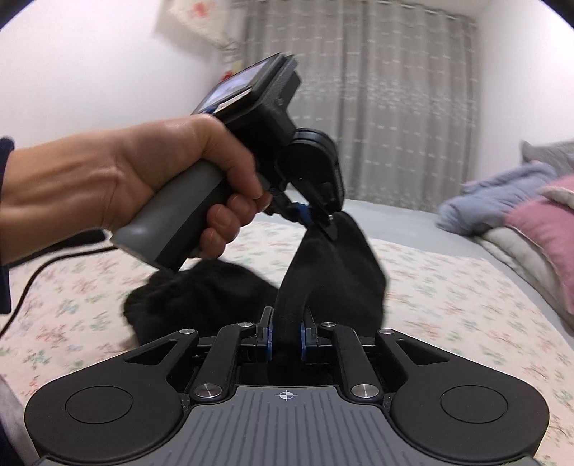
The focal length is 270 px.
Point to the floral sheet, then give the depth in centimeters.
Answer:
[448,298], 42.1 centimeters

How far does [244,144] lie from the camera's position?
17.7 centimetres

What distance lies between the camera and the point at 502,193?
85.7 cm

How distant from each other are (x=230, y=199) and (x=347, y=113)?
2.260 metres

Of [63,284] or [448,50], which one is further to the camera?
[448,50]

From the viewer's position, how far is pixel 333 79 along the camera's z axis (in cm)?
198.3

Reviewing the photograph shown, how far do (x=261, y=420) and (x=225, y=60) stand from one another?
2919 millimetres

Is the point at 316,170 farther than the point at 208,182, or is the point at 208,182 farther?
the point at 316,170

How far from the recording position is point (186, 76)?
170.4cm

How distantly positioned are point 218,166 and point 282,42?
2.595m

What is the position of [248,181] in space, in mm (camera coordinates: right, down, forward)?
(-27, -46, 170)

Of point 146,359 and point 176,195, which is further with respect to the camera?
point 176,195

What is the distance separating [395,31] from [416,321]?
8.489 feet

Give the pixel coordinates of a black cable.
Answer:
(28,285)

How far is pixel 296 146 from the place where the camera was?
0.184 m

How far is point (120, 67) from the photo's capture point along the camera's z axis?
42.81 inches

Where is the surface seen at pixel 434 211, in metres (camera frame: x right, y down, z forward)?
(1.284, -0.366, 2.127)

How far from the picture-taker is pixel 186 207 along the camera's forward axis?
5.70 inches

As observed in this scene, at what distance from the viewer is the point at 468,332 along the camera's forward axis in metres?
0.323

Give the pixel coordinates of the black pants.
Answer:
(337,272)
